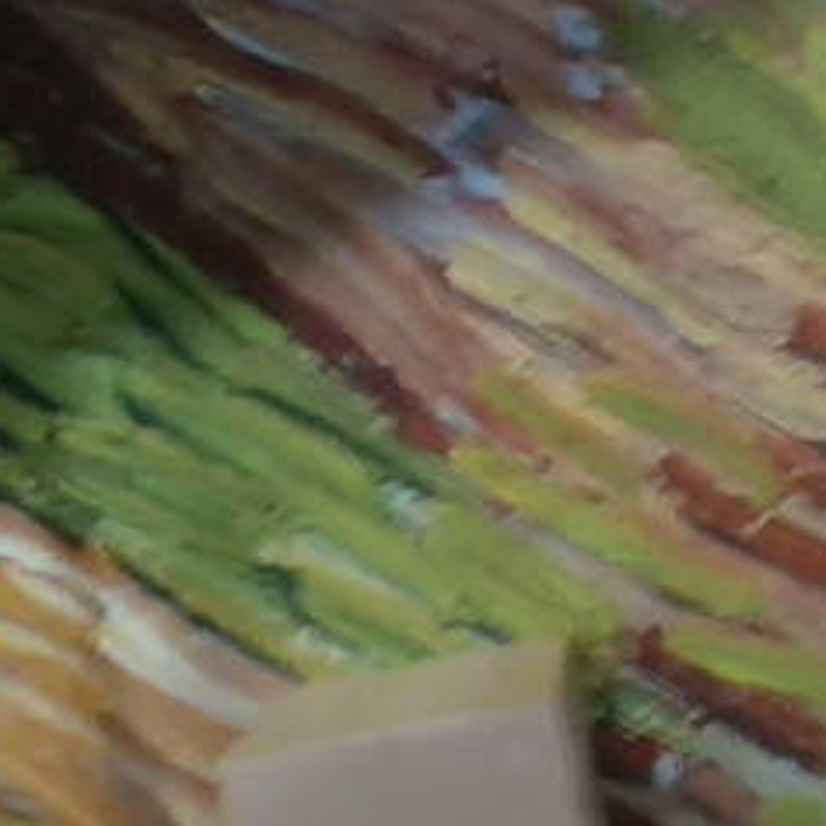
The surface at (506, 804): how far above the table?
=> Around 59 millimetres.
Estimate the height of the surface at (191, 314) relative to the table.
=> Around 0 millimetres.
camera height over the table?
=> Around 314 millimetres.
